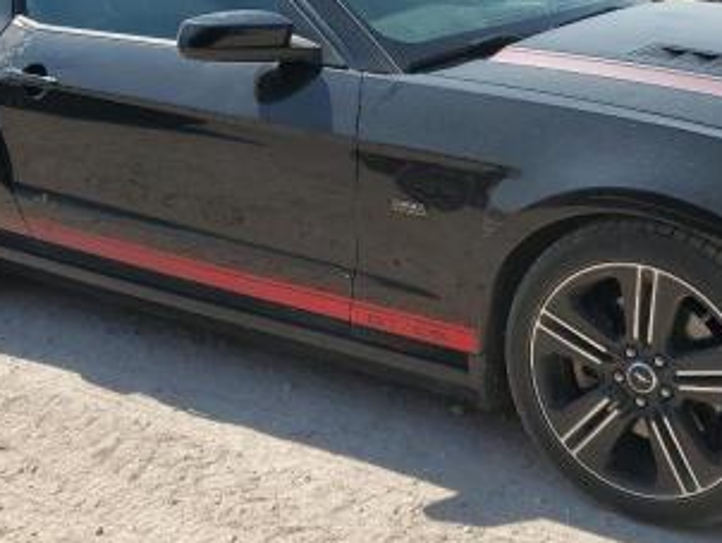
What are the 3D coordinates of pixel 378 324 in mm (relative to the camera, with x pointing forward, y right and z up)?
(3252, 49, -136)

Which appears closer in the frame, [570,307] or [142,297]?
[570,307]

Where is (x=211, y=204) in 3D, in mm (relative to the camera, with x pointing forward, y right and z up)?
(3519, -418, 191)

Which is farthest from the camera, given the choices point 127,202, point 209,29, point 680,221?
point 127,202

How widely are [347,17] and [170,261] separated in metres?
0.93

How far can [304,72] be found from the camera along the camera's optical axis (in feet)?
10.7

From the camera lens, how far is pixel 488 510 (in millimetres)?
3034

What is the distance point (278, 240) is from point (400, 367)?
1.59ft

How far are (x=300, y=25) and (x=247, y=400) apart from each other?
1.13 m

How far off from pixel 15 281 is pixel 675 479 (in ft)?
9.40

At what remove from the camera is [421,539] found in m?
2.95

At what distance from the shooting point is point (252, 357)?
4014 mm

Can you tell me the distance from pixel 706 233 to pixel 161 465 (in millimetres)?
1602

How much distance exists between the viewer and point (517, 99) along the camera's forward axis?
2952 mm

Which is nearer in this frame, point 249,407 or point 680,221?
point 680,221

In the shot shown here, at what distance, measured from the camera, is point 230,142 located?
11.2 feet

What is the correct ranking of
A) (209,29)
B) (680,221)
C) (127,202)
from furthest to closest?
(127,202)
(209,29)
(680,221)

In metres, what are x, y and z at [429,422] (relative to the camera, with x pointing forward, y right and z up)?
(3.50, 0.19, -0.42)

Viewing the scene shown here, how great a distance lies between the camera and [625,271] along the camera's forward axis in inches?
108

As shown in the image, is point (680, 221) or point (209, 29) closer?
point (680, 221)

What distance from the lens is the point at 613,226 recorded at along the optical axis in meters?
2.75

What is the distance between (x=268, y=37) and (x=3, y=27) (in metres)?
1.30

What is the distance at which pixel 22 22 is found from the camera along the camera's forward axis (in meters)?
4.03
